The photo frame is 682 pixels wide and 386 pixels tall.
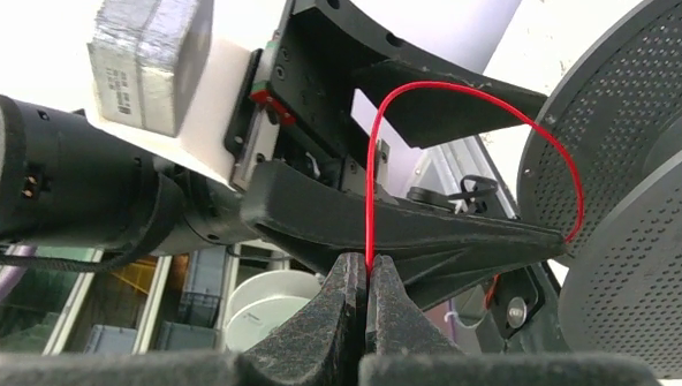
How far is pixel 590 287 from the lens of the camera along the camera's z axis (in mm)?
173

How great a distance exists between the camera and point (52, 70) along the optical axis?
0.708 meters

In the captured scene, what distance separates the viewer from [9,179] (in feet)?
0.601

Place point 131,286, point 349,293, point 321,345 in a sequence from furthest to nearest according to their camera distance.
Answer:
point 131,286, point 349,293, point 321,345

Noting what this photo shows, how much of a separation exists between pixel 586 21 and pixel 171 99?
18.47 inches

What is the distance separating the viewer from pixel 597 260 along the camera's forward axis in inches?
6.40

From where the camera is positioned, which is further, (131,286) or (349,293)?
(131,286)

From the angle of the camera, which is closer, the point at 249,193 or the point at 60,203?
the point at 249,193

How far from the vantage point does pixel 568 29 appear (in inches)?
20.10

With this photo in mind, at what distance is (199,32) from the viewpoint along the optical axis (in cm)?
15.7

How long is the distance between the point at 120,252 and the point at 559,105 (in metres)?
0.201

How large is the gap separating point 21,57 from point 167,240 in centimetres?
59.1

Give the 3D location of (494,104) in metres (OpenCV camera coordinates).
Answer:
(0.071, -0.041, 0.225)

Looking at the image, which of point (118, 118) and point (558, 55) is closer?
point (118, 118)

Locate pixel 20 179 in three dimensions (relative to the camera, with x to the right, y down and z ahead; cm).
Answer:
(-11.2, -0.5, 18.5)

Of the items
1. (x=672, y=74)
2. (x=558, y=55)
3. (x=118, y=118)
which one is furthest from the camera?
(x=558, y=55)

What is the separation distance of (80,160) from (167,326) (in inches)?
88.83

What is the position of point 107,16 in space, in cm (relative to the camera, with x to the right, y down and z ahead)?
(-6.0, -4.5, 13.5)

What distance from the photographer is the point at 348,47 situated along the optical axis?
21.3cm

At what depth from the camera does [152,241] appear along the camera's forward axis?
229mm

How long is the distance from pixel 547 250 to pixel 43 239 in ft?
0.641

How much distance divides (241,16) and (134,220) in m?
0.509

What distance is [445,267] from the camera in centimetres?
20.4
